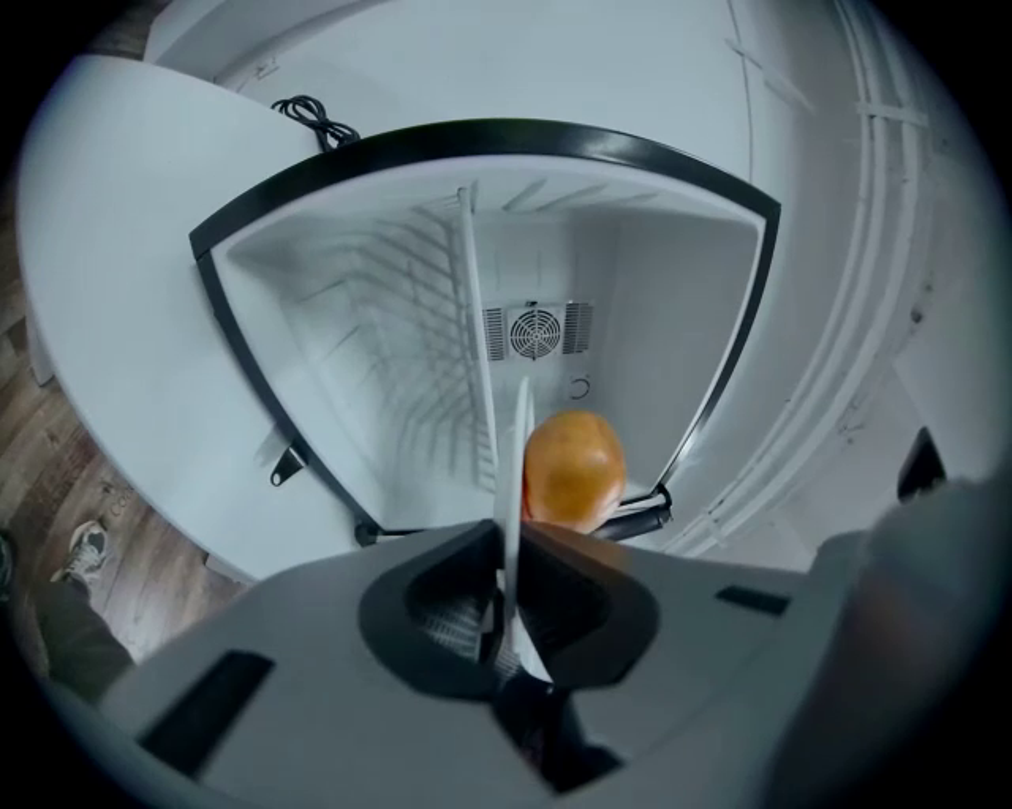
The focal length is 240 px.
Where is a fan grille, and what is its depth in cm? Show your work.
Location: (535, 332)
Edge pixels: (509, 334), (560, 334)
Apparent span = 560 − 509 = 51 px
Actual span ≈ 8.2 cm
Distance from the camera = focal length × actual span ÷ apparent span = 240 × 8.2 ÷ 51 = 38.6 cm
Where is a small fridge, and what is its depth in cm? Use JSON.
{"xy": [388, 285], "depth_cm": 29.3}
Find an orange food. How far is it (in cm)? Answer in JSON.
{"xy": [574, 465], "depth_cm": 14.7}
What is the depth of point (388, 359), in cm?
35.6
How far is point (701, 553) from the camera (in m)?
1.66
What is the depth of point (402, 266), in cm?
28.1
